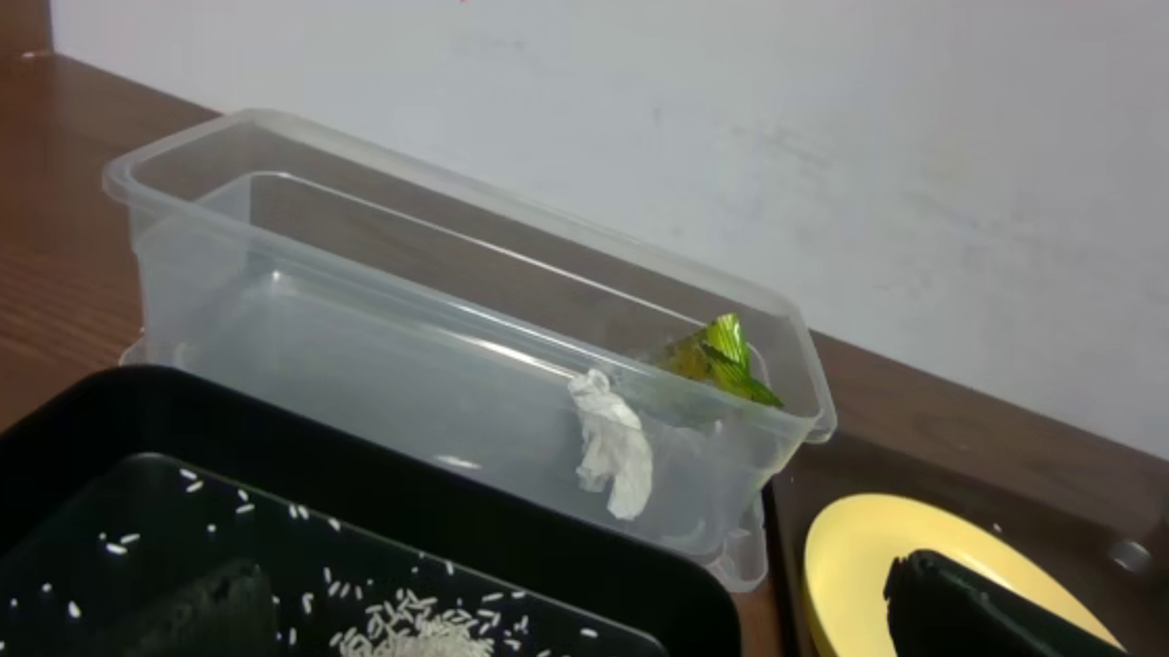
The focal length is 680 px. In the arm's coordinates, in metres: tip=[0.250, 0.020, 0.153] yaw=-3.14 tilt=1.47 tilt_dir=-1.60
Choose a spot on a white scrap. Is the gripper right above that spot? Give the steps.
White scrap: at (616, 457)
Going straight down, the gripper lands: below the picture
Error right in the picture ≈ 0.056 m
Error up in the picture ≈ 0.165 m
Picture right, in the arm's axes = (cos(yaw), sin(yaw)) = (cos(-3.14), sin(-3.14)) = (-1.000, -0.002)
Picture up, in the arm's axes = (-sin(yaw), cos(yaw)) = (0.002, -1.000)
Move = error right × picture right + error up × picture up = 0.056 × (-1.000, -0.002) + 0.165 × (0.002, -1.000) = (-0.056, -0.165) m
New position = tip + move = (0.250, 0.020) + (-0.056, -0.165) = (0.194, -0.145) m
Length of the move = √((-0.056)² + (-0.165)²) = 0.174 m
Lined up (within 0.02 m)? 0.174 ≥ 0.02, so no
